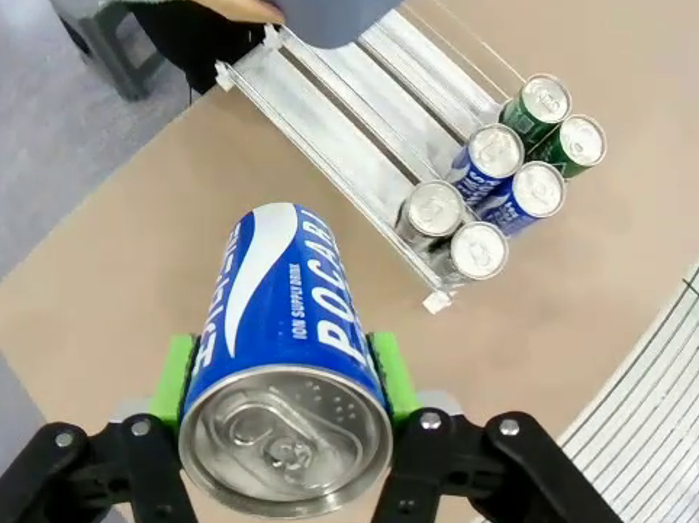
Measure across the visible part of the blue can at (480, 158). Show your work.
Real size ≈ 4.4 cm
Endpoints: (467, 145), (502, 180)
Size in pixels = √((502 − 467)² + (180 − 145)²) = 49 px
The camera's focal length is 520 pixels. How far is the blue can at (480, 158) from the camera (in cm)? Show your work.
Depth = focal length × real size / size in pixels = 520 × 4.4 / 49 = 46.7 cm
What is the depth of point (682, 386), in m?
0.616
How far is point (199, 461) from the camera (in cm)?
11.0
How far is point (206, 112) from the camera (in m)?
0.628
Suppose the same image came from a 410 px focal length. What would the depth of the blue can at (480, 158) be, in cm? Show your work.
Depth = focal length × real size / size in pixels = 410 × 4.4 / 49 = 36.8 cm
